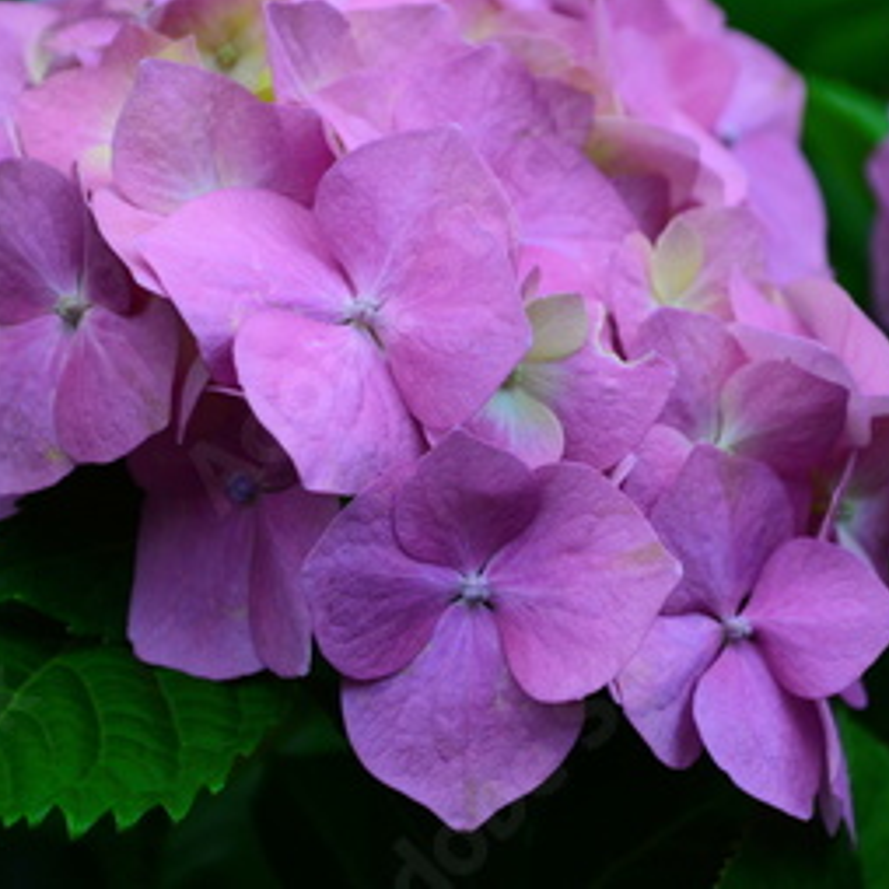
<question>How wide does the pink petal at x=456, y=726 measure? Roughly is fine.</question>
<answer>3 cm</answer>
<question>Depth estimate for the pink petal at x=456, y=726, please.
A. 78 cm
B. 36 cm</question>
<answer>B</answer>
